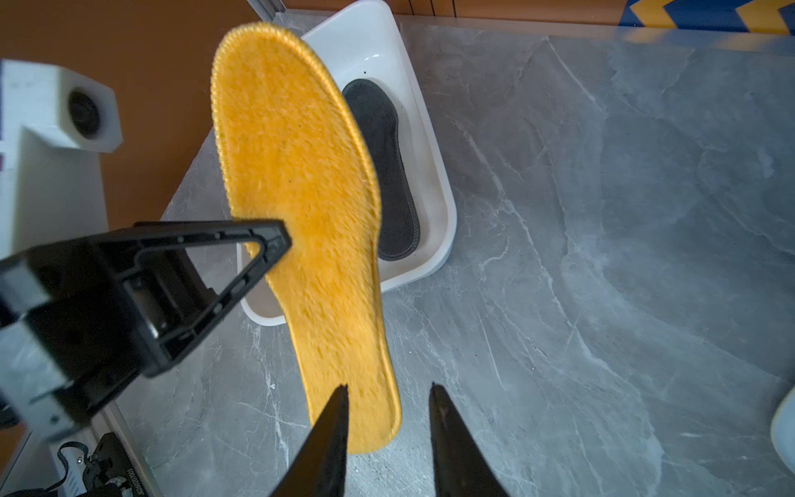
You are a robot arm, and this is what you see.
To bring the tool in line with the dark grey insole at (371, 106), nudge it left.
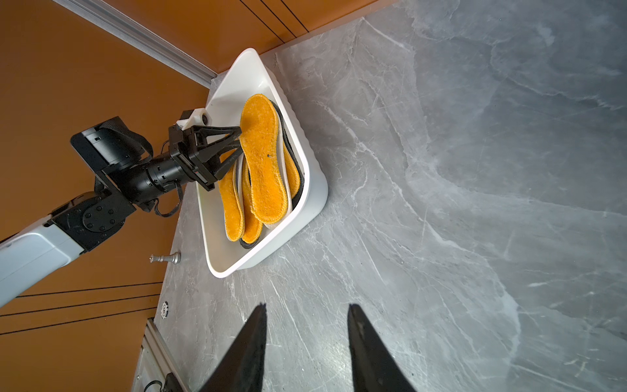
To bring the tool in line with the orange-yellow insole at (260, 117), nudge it left.
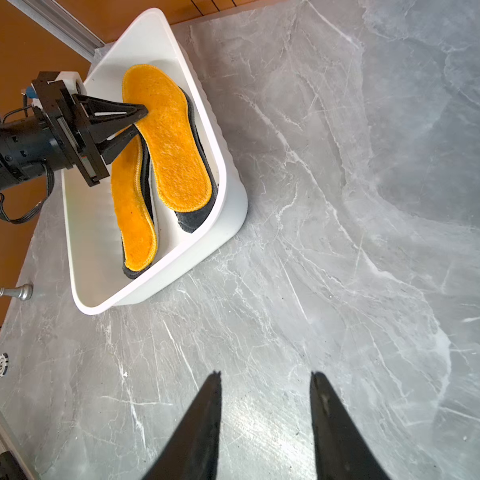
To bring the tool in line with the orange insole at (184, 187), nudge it left.
